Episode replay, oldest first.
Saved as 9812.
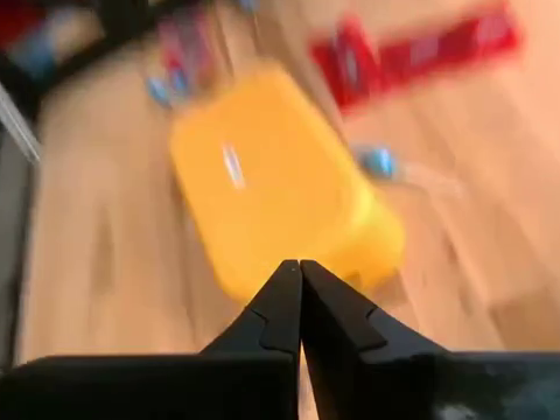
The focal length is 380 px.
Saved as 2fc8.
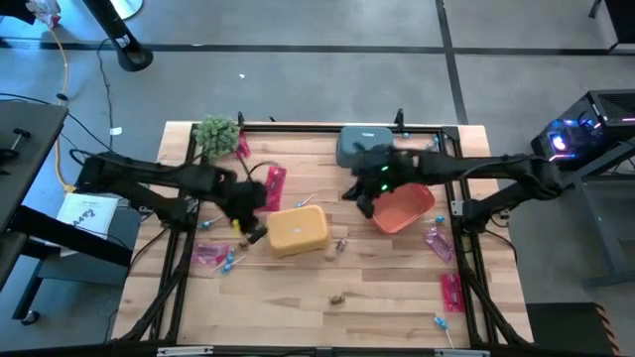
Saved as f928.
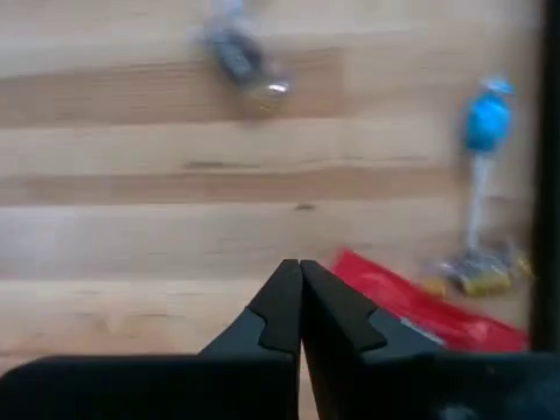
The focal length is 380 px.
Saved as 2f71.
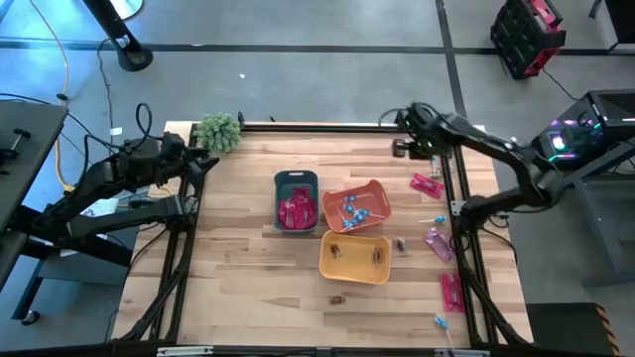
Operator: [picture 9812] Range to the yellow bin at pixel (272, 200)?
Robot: 24.5 centimetres
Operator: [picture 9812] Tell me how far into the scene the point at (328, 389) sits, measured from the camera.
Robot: 7.6 centimetres
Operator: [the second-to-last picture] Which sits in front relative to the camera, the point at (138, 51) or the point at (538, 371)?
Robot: The point at (538, 371)
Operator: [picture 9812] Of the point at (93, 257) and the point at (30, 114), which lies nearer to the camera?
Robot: The point at (93, 257)
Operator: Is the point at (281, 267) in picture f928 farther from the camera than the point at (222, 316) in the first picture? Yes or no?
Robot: No
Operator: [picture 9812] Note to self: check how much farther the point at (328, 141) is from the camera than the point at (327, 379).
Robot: 17.2 centimetres
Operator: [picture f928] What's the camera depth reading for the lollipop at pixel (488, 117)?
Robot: 19.4 centimetres
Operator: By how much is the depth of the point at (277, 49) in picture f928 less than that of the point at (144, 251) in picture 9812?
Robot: 18.1 centimetres
